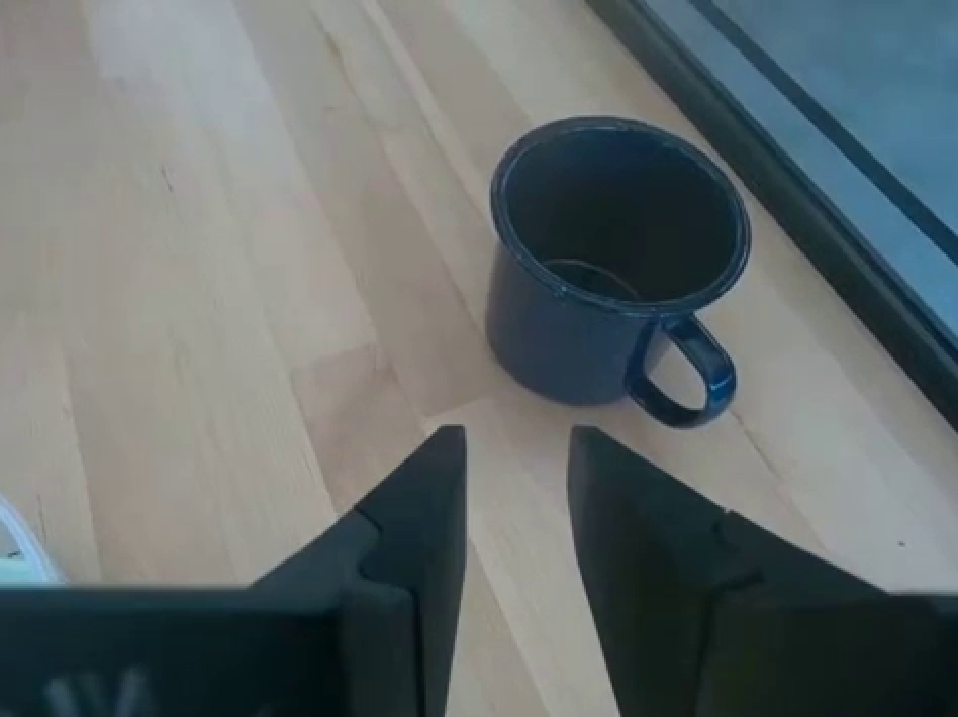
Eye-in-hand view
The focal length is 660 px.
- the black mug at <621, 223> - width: 9 centimetres
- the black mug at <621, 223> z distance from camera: 31 centimetres
